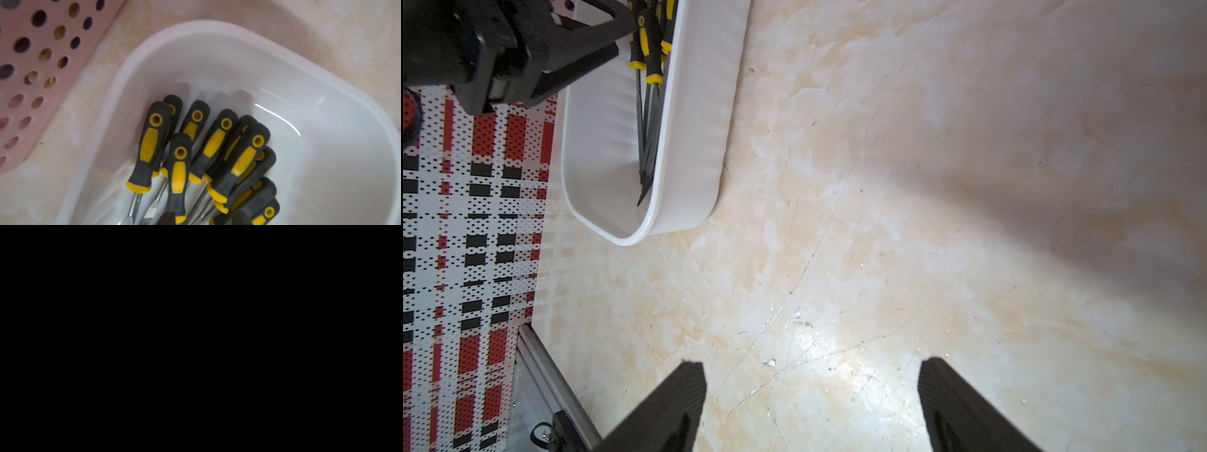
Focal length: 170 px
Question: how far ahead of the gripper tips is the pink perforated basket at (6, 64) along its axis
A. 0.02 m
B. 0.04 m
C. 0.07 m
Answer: A

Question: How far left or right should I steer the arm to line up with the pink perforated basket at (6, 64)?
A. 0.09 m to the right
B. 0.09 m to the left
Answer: B

